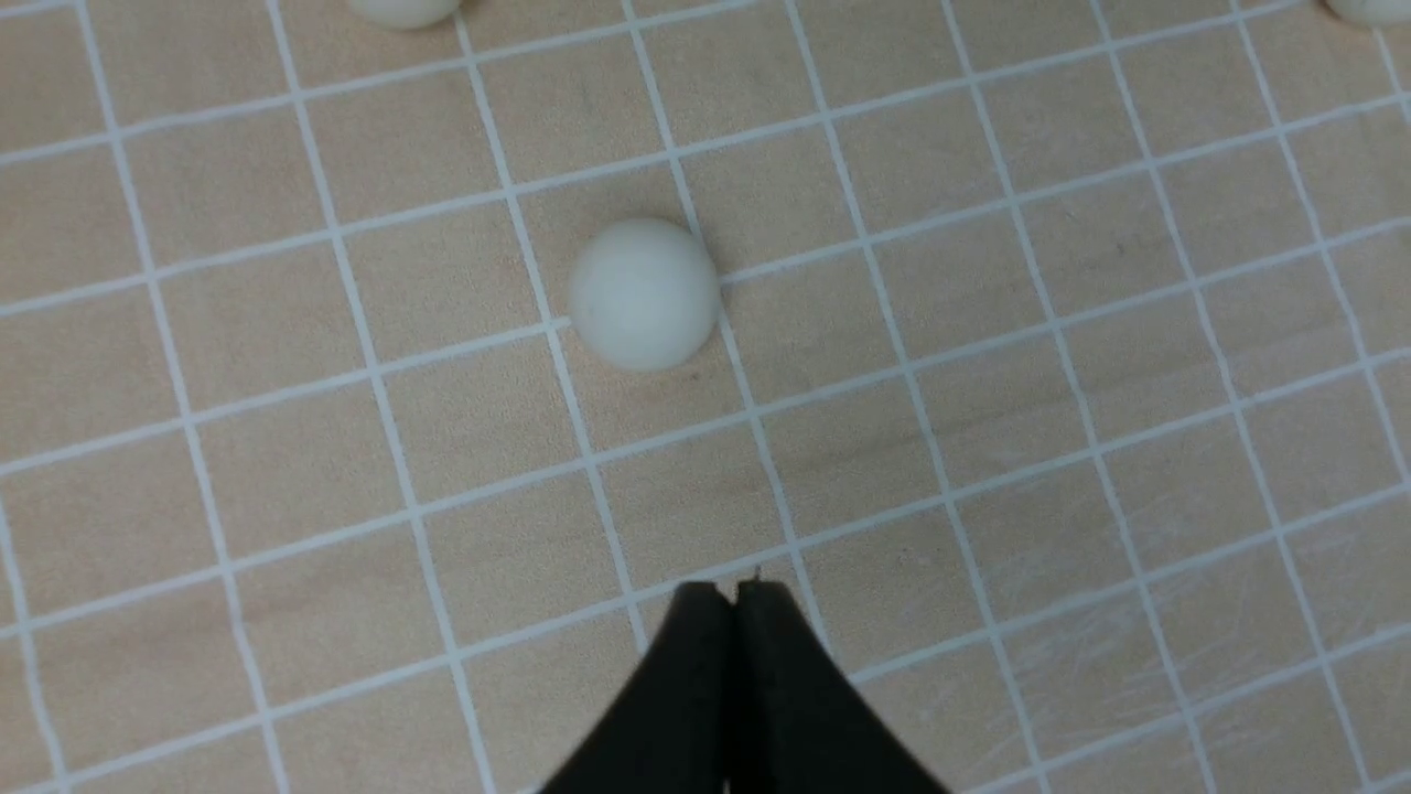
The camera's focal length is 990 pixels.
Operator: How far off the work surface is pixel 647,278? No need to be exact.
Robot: Its height is 3 cm.
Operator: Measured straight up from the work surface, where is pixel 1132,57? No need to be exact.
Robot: Its height is 0 cm.
